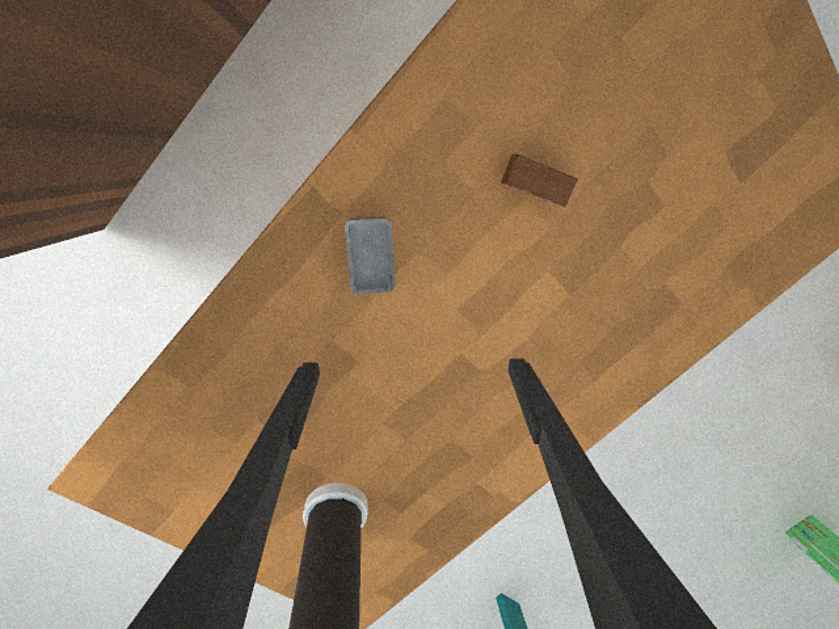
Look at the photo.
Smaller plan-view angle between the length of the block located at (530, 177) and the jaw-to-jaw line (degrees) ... 20
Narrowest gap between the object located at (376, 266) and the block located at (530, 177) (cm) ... 12.7
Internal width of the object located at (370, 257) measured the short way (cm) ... 4.1
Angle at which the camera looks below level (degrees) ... 67
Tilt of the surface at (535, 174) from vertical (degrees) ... 90
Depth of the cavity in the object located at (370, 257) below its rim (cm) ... 1.6
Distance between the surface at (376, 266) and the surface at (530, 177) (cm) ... 18.9
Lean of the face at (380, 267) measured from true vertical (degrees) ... 90
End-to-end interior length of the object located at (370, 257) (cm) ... 7.3
